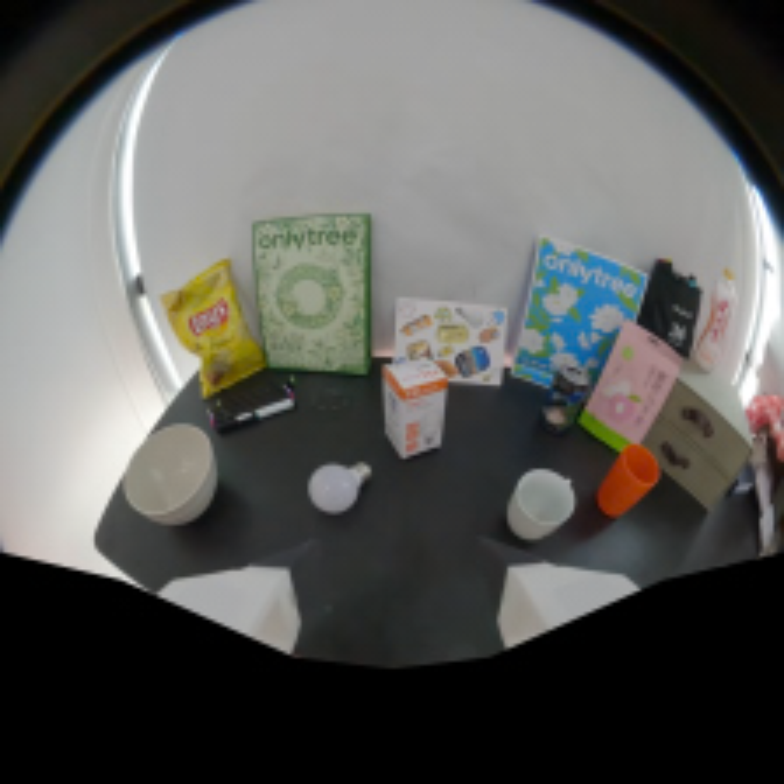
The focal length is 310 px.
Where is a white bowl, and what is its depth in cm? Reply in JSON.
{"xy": [169, 474], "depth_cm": 34.7}
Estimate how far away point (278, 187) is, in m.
0.394
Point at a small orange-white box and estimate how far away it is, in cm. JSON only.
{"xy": [414, 407], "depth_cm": 36.9}
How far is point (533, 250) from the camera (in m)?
0.448
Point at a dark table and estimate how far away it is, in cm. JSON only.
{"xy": [421, 544], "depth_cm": 32.2}
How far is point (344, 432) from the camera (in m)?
0.461
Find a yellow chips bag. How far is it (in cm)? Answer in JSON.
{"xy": [215, 327], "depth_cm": 47.9}
